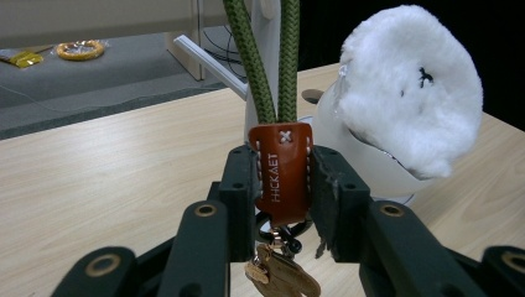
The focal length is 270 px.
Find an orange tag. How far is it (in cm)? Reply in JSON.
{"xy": [281, 141], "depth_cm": 9.6}
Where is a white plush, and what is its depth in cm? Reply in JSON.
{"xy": [410, 111], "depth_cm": 22.8}
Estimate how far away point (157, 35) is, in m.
2.248
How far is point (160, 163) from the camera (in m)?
0.298
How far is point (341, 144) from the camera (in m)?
0.233
